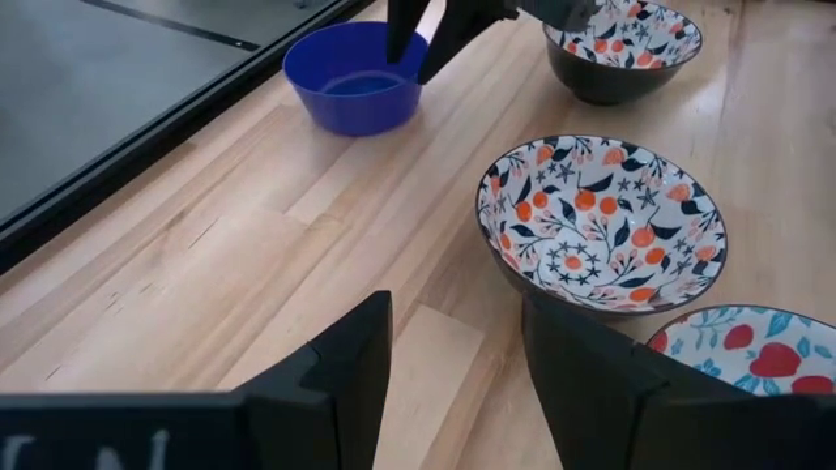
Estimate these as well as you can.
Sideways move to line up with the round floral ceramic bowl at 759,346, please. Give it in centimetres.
Probably 13.6cm right.

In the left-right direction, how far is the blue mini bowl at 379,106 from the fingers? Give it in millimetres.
Something like 43mm left.

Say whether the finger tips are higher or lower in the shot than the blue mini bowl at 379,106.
The finger tips are lower in the shot.

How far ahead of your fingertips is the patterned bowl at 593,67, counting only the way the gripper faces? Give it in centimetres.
About 23.4cm.

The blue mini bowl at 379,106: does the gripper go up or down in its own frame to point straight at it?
Shift up.

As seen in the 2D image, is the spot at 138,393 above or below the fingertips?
The spot at 138,393 appears below the fingertips in the 2D image.

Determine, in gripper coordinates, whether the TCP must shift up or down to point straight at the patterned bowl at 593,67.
The gripper should go up.

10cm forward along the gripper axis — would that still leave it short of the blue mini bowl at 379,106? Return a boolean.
True

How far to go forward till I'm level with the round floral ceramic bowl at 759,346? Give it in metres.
0.059m along the approach axis.

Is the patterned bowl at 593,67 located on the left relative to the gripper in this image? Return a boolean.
False

